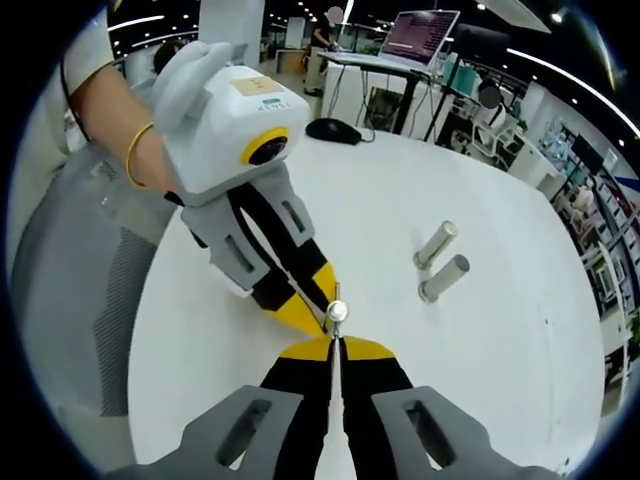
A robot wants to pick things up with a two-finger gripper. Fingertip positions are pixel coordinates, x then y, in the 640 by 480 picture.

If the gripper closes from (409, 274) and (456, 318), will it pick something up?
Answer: No

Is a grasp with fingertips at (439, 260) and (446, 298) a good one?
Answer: Yes

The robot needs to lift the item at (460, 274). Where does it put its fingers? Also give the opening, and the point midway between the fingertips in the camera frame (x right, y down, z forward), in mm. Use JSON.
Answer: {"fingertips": [[432, 262], [456, 294]], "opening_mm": 41, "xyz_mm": [112, 34, 185]}

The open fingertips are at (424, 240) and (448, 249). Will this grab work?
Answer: Yes

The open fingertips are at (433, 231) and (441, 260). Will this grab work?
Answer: Yes

